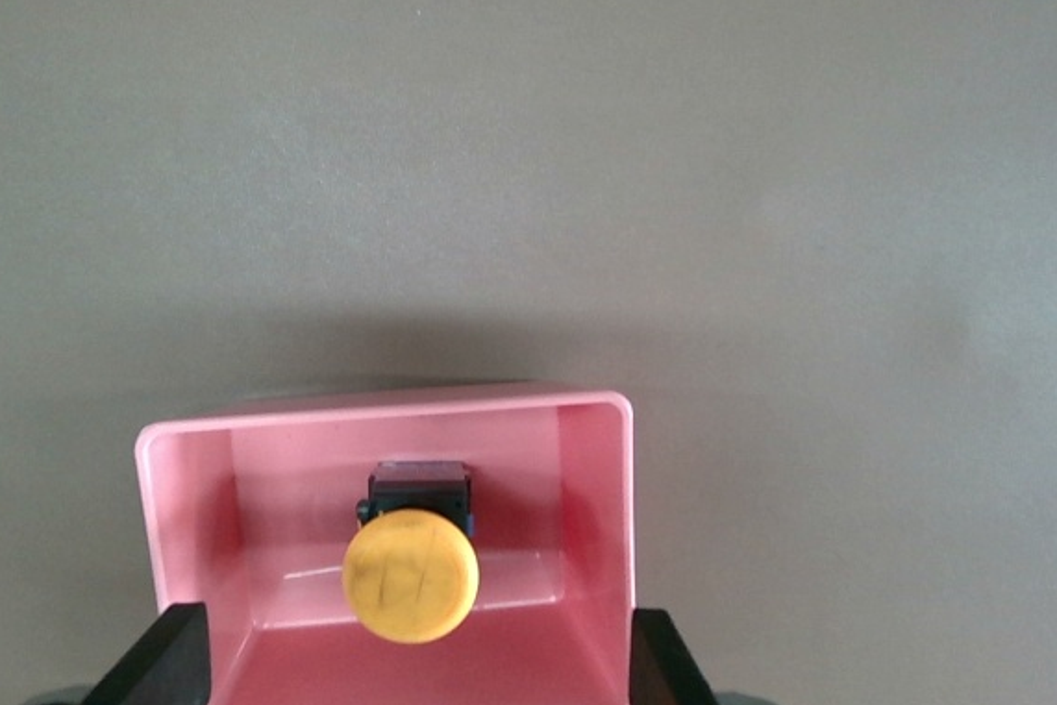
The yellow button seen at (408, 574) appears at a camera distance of 20 centimeters.
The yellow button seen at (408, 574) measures 4 centimeters across.
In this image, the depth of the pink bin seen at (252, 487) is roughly 28 centimeters.
